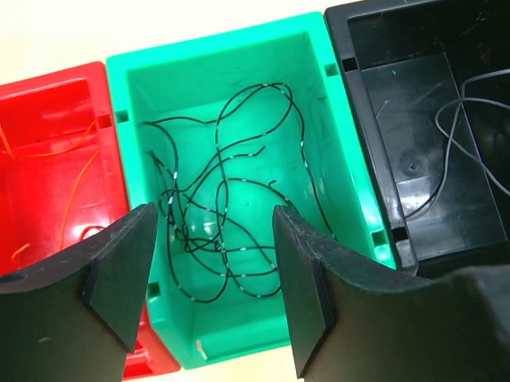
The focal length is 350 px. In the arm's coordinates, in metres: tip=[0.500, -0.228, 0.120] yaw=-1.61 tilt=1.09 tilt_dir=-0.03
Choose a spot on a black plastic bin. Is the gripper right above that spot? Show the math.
Black plastic bin: at (407, 47)
Going straight down, the gripper lands at: (222, 223)
Error right in the image ≈ 0.126 m
Error up in the image ≈ 0.114 m
Image right, in the arm's axes = (cos(yaw), sin(yaw)) = (cos(-1.61), sin(-1.61)) = (-0.039, -0.999)
Image up, in the arm's axes = (-sin(yaw), cos(yaw)) = (0.999, -0.039)
Move = error right · image right + error up · image up = 0.126 · (-0.039, -0.999) + 0.114 · (0.999, -0.039) = (0.109, -0.130) m
Target = tip + move = (0.500, -0.228) + (0.109, -0.130) = (0.609, -0.358) m
Distance to move = √(0.109² + (-0.130)²) = 0.170 m
Lined up (within 0.02 m)? 0.170 ≥ 0.02, so no
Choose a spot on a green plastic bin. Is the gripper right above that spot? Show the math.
Green plastic bin: at (187, 78)
Going straight down, the gripper lands at: (222, 223)
Error right in the image ≈ -0.018 m
Error up in the image ≈ 0.081 m
Image right, in the arm's axes = (cos(yaw), sin(yaw)) = (cos(-1.61), sin(-1.61)) = (-0.039, -0.999)
Image up, in the arm's axes = (-sin(yaw), cos(yaw)) = (0.999, -0.039)
Move = error right · image right + error up · image up = -0.018 · (-0.039, -0.999) + 0.081 · (0.999, -0.039) = (0.082, 0.015) m
Target = tip + move = (0.500, -0.228) + (0.082, 0.015) = (0.582, -0.213) m
Distance to move = √(0.082² + 0.015²) = 0.083 m
Lined up (within 0.02 m)? 0.083 ≥ 0.02, so no
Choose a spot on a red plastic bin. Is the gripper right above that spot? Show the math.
Red plastic bin: at (21, 199)
Going straight down, the gripper lands at: (222, 223)
Error right in the image ≈ -0.146 m
Error up in the image ≈ 0.018 m
Image right, in the arm's axes = (cos(yaw), sin(yaw)) = (cos(-1.61), sin(-1.61)) = (-0.039, -0.999)
Image up, in the arm's axes = (-sin(yaw), cos(yaw)) = (0.999, -0.039)
Move = error right · image right + error up · image up = -0.146 · (-0.039, -0.999) + 0.018 · (0.999, -0.039) = (0.024, 0.145) m
Target = tip + move = (0.500, -0.228) + (0.024, 0.145) = (0.524, -0.083) m
Distance to move = √(0.024² + 0.145²) = 0.147 m
Lined up (within 0.02 m)? 0.147 ≥ 0.02, so no
